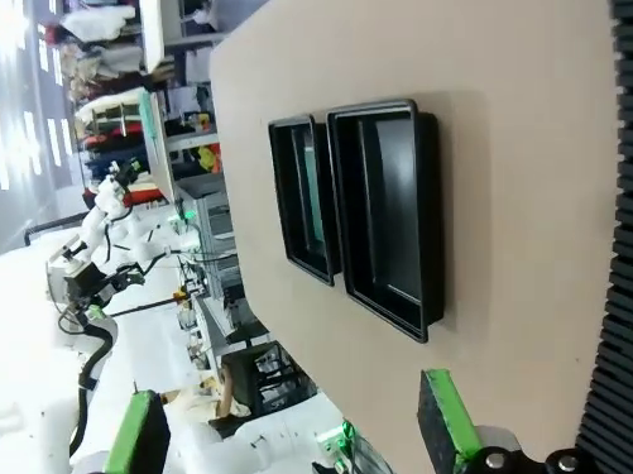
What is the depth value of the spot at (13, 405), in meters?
3.553 m.

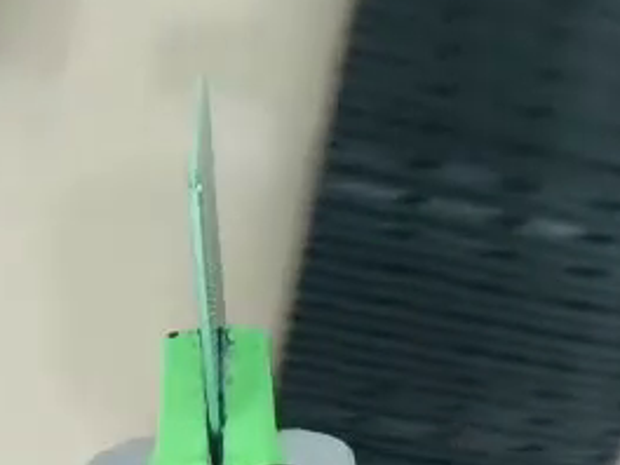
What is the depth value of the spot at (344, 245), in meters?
0.353 m.

